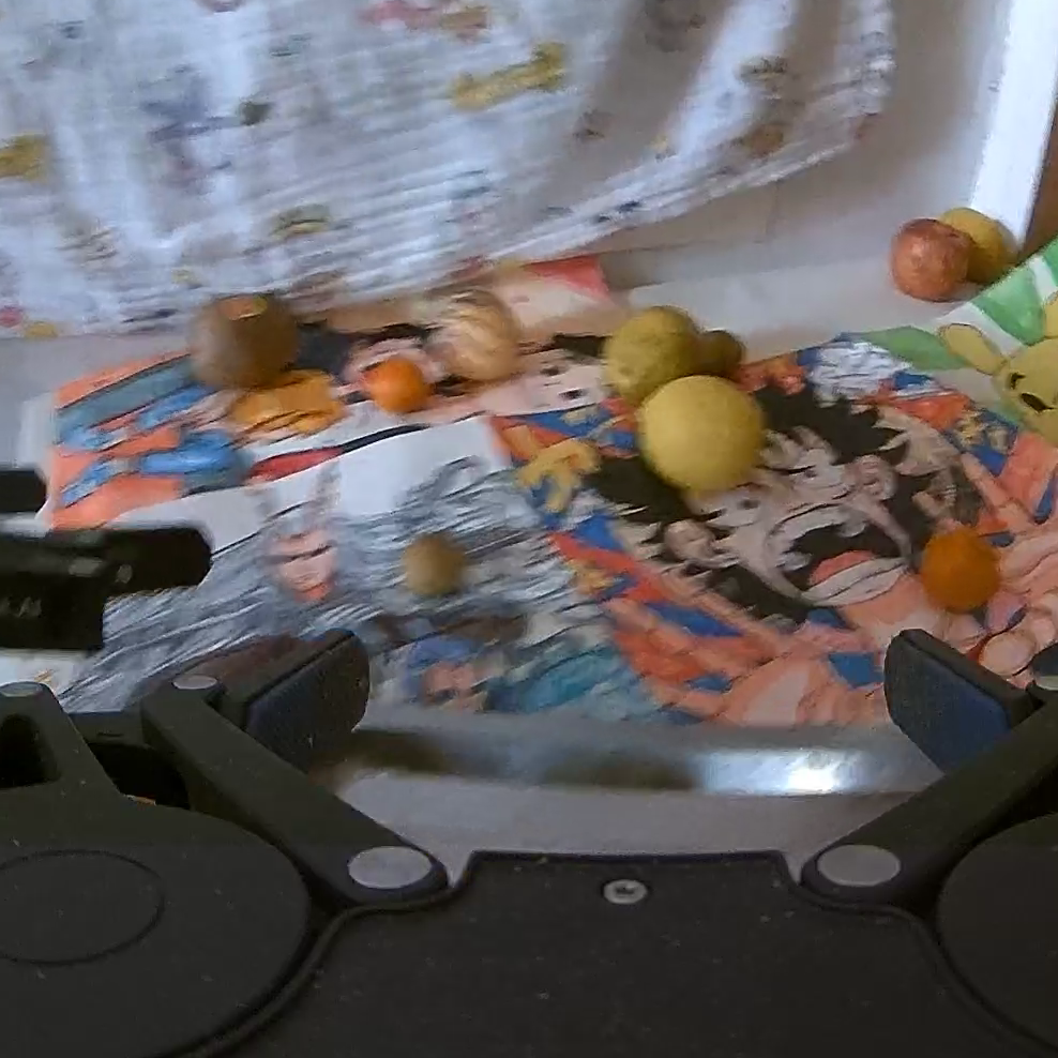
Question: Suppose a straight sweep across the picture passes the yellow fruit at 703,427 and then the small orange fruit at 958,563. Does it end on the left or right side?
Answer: Right.

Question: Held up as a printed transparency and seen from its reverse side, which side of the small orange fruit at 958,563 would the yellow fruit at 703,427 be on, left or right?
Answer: Right.

